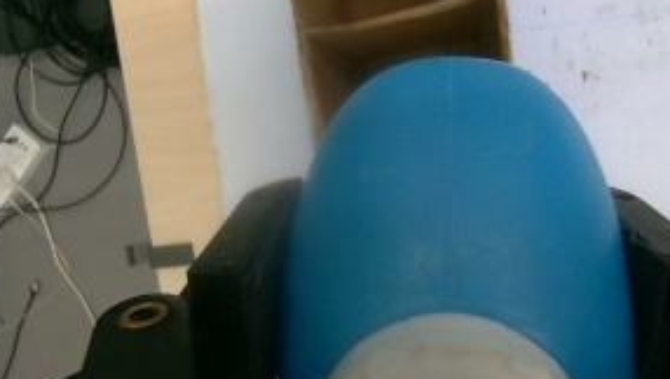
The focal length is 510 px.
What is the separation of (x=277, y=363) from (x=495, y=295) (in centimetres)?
3.7

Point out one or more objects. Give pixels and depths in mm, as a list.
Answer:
- blue bottle [453,242]: 70 mm
- cardboard divider [406,19]: 240 mm

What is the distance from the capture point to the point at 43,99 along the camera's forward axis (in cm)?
126.7

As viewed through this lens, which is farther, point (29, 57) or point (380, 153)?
point (29, 57)

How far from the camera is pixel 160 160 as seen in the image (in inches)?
18.92

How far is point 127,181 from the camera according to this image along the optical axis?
1.248 meters

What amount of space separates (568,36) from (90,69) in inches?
45.21

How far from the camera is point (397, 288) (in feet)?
0.228

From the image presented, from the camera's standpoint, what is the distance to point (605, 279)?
74 millimetres

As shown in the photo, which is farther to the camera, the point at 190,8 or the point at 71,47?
the point at 71,47

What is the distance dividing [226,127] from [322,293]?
390 mm

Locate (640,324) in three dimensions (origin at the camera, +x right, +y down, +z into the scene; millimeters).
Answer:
(48, 21, 75)

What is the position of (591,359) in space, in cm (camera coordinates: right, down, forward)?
(3.6, 2.4, 6.8)

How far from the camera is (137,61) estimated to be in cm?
47.4

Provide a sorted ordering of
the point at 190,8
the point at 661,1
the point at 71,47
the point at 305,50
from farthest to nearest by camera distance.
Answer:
the point at 71,47, the point at 190,8, the point at 661,1, the point at 305,50

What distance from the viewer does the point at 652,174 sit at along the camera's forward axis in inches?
14.30

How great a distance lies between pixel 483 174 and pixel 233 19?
0.402 metres

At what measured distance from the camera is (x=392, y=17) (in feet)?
0.783
